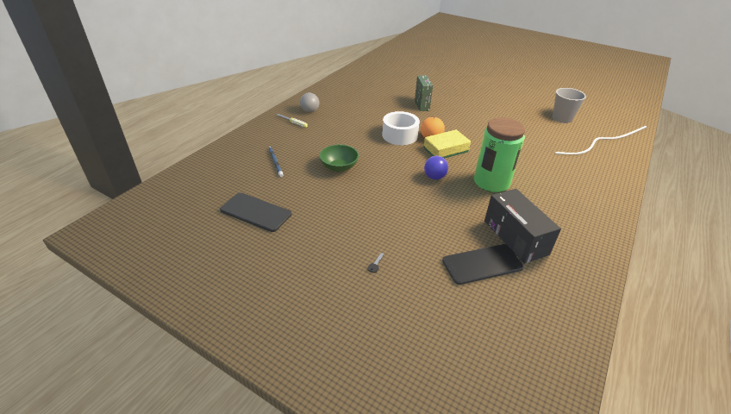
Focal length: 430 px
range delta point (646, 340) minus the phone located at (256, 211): 85.3 cm
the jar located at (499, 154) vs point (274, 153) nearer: the jar located at (499, 154)
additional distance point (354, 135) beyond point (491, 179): 20.5 cm
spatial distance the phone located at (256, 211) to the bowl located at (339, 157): 27.3 cm
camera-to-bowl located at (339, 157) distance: 109.5 cm
